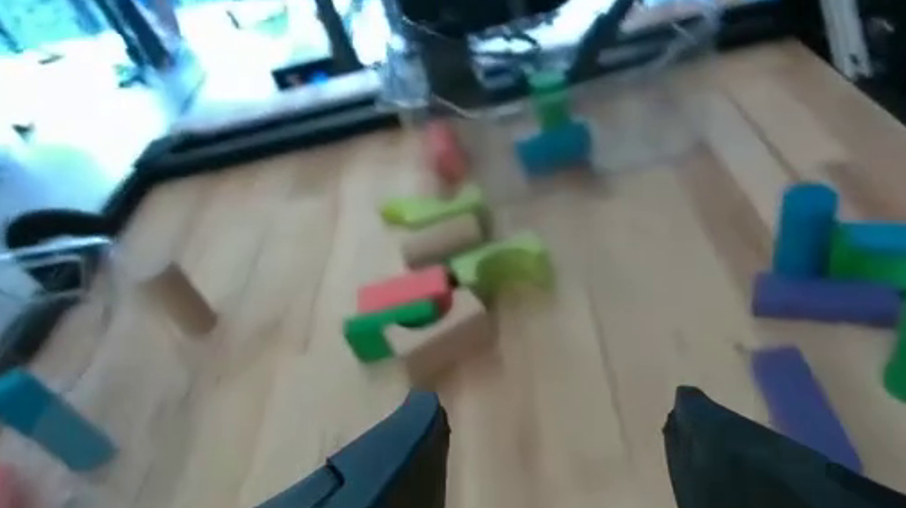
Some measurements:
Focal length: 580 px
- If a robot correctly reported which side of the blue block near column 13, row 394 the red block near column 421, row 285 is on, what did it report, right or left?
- Right
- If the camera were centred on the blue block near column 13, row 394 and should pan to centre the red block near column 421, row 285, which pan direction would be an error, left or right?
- Left
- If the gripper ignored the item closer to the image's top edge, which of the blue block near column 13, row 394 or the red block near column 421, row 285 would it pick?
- The blue block
